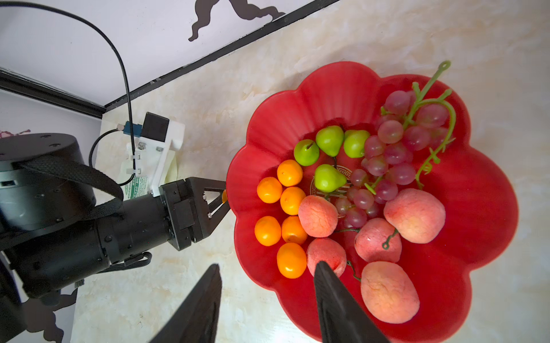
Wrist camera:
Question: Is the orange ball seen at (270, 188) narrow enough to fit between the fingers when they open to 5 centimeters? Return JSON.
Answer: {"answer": true}

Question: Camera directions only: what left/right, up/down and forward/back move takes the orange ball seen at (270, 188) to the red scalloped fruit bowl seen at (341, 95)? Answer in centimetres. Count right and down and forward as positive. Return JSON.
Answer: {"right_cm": 8.0, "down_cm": -10.2, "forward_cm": -2.5}

